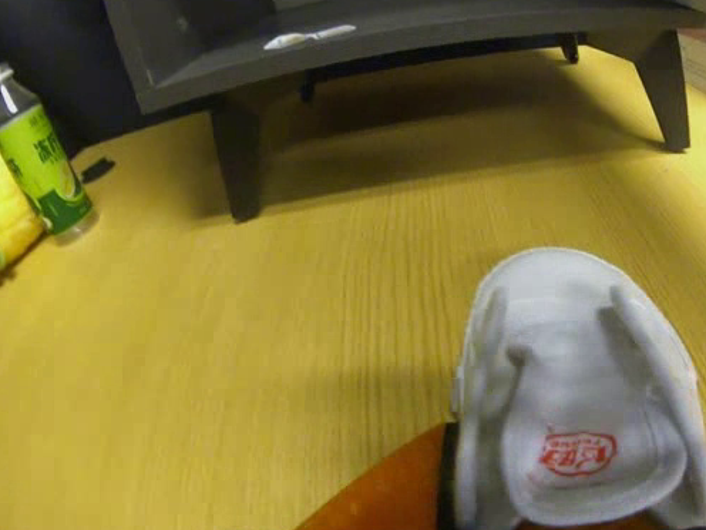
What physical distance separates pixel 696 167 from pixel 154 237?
0.44 metres

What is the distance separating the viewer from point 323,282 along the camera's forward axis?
0.27 m

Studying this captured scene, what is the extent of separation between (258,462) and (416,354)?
93mm

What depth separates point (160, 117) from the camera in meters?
0.68

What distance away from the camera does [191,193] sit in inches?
17.28

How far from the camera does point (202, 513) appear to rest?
0.17 metres

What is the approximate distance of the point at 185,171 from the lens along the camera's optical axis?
48.9 cm

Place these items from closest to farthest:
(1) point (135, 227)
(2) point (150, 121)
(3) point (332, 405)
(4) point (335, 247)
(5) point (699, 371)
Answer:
(5) point (699, 371) < (3) point (332, 405) < (4) point (335, 247) < (1) point (135, 227) < (2) point (150, 121)

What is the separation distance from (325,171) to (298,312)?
17.8 cm

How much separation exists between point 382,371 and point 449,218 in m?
0.13

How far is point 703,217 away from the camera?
216mm

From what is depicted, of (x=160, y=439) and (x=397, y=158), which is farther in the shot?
(x=397, y=158)

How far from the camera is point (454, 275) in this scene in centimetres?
24.5

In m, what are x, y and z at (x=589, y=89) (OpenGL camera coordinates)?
(0.236, 0.210, -0.403)

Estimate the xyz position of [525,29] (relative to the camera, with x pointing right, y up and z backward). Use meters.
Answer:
(0.092, 0.157, -0.223)

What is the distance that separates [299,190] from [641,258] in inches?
10.36

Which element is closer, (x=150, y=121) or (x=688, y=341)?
(x=688, y=341)

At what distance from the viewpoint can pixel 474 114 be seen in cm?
40.9

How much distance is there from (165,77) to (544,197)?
0.27 metres

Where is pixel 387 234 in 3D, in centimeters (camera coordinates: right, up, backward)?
(2.1, 2.2, -29.2)

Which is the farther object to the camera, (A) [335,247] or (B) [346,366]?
(A) [335,247]

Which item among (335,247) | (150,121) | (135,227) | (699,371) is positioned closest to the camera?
(699,371)

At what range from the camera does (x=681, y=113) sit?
0.842 ft
